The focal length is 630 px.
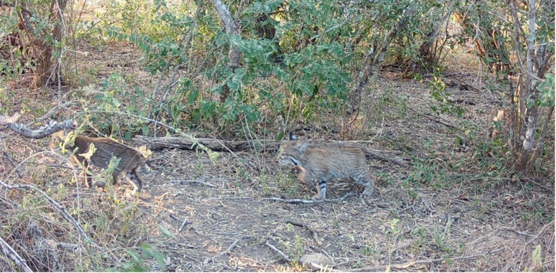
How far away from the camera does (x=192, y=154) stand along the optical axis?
7.88 meters

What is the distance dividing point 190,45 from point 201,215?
8.94 ft

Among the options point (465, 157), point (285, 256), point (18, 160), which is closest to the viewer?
point (285, 256)

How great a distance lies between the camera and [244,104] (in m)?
7.58

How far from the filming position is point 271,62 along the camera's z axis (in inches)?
307

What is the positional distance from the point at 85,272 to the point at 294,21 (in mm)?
4074

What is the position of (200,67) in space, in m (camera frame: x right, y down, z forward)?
(-0.98, -0.87, 7.96)

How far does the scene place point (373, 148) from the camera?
823cm

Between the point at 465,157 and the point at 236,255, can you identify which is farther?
the point at 465,157

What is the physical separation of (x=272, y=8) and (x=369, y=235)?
283 cm

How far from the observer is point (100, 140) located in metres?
6.91

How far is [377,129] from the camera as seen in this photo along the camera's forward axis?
8938mm

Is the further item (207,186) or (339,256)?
(207,186)

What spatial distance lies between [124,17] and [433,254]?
5601 mm

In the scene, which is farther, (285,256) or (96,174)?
(96,174)

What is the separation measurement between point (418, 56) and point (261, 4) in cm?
470

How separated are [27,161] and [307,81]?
10.3ft

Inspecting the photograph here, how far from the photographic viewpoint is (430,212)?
686 centimetres

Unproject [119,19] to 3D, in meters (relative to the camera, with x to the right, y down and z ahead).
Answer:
(-2.35, -1.74, 9.34)

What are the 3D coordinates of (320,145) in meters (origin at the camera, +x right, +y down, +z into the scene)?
(0.53, 0.11, 7.99)

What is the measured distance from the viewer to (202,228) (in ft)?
20.2

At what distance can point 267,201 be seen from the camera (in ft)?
22.3

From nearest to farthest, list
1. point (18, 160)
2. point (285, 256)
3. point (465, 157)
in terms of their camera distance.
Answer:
point (285, 256) → point (18, 160) → point (465, 157)
